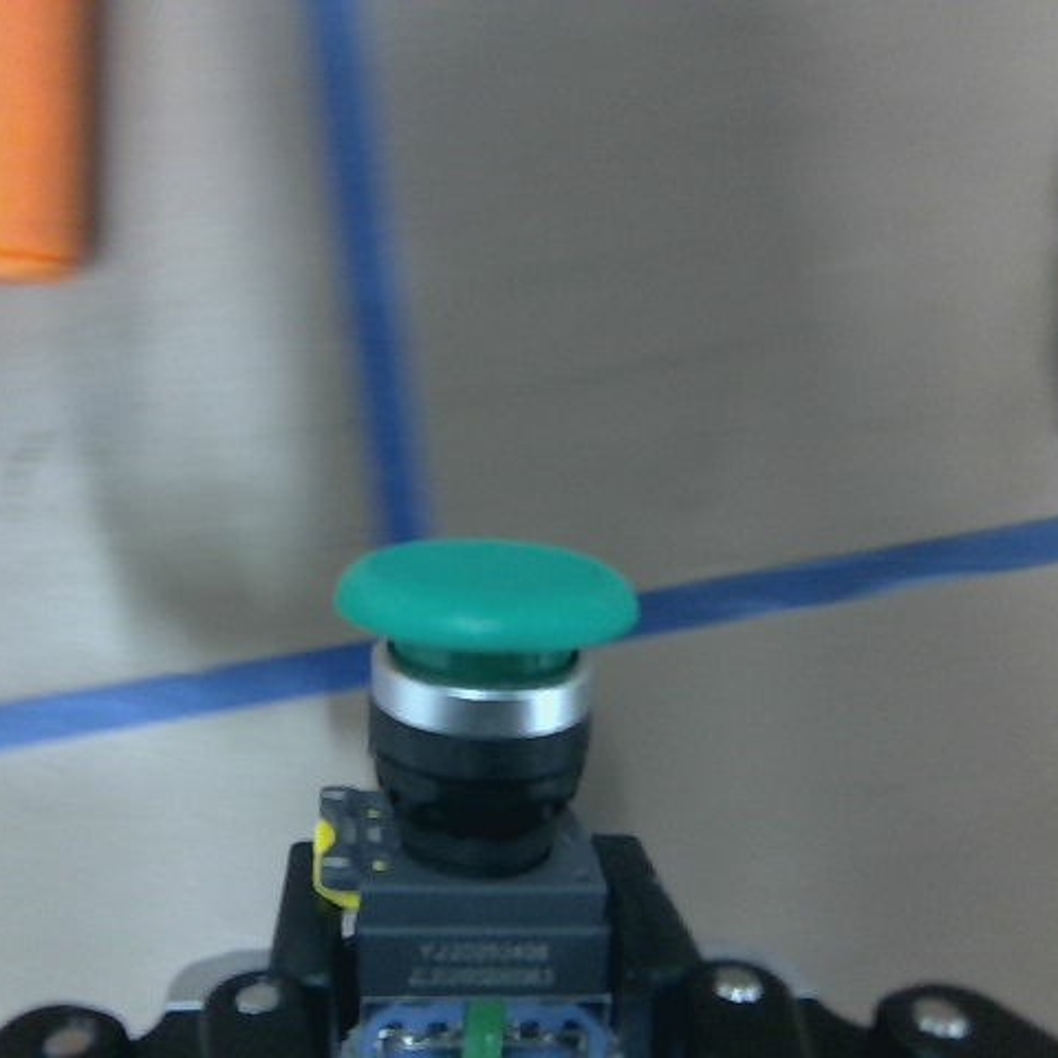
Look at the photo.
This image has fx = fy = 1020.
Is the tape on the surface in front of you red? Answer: No, the tape is blue.
Please tell me how long the green button @ x=483, y=602 is. (Unit: cm) Digits only. Answer: 3.7
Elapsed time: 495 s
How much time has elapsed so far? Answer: 495 seconds
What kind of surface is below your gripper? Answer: It is a plain greyish surface marked with lines.
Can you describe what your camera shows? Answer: A black gripper holds a push-button switch with a green mushroom-shaped top over a grey surface with blue lines, and part of an orange object shows at the upper left.
